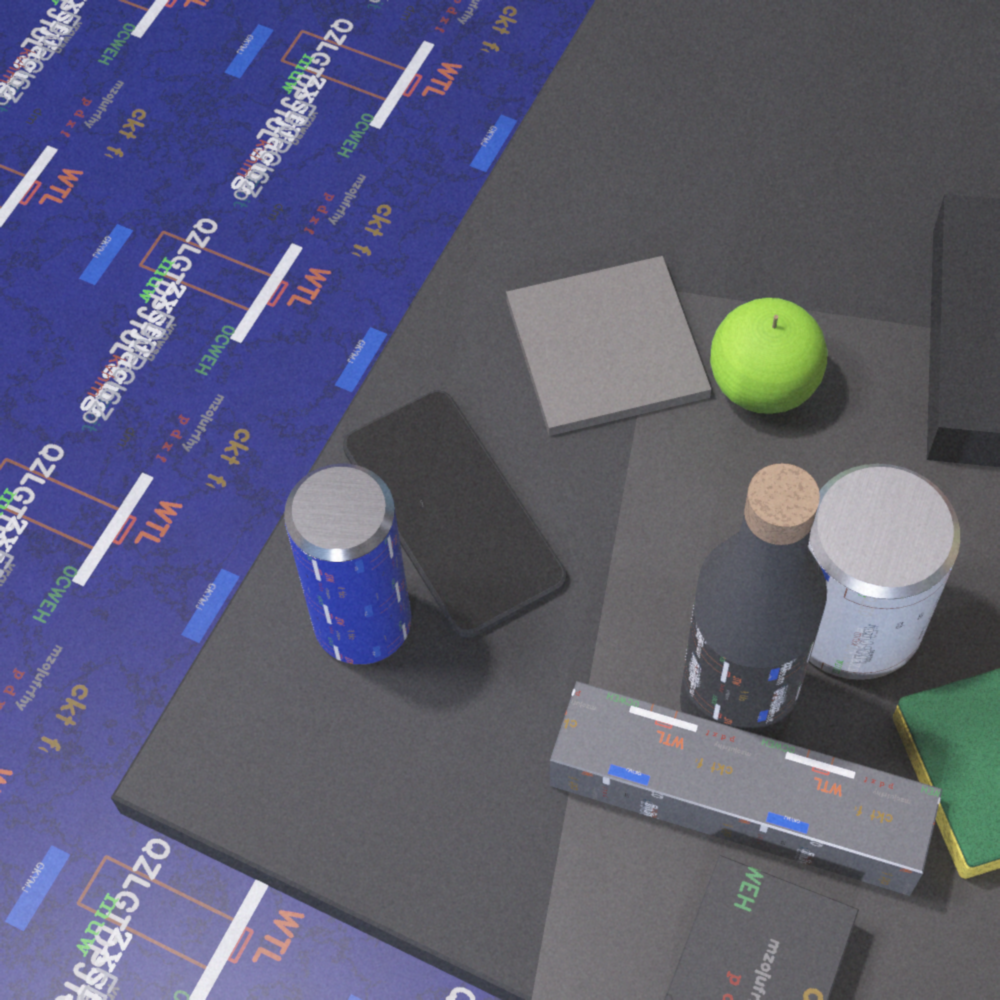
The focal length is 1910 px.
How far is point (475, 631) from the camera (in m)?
1.02
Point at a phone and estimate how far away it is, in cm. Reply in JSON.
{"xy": [457, 514], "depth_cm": 105.6}
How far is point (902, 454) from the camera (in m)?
1.08
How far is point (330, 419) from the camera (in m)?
2.10
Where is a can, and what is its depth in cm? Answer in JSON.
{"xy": [349, 562], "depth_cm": 91.1}
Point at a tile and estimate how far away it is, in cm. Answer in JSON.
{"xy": [607, 345], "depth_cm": 110.3}
